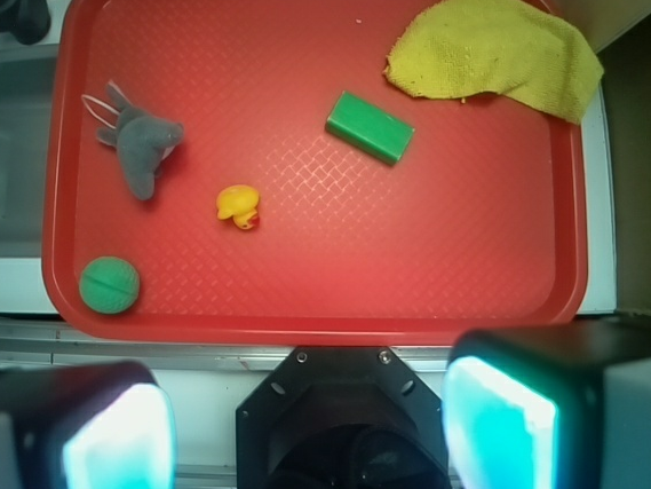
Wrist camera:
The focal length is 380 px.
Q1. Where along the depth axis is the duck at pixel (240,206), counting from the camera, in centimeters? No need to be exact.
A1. 26

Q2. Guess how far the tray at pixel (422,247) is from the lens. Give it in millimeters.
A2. 289

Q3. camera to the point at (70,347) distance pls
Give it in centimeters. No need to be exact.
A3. 27

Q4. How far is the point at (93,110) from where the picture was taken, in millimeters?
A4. 278

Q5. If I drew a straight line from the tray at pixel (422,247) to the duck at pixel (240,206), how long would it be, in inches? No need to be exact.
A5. 5

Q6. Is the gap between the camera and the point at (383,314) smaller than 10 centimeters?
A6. no

